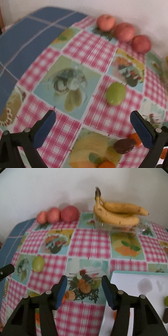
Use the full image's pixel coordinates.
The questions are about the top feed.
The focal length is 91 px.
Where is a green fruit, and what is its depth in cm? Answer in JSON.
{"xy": [115, 94], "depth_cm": 16.7}
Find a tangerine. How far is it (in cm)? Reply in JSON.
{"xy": [134, 138], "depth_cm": 14.9}
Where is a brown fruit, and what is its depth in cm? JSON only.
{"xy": [125, 145], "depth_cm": 13.2}
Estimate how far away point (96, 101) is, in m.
0.186
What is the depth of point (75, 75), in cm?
19.7
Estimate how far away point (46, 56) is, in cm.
19.8
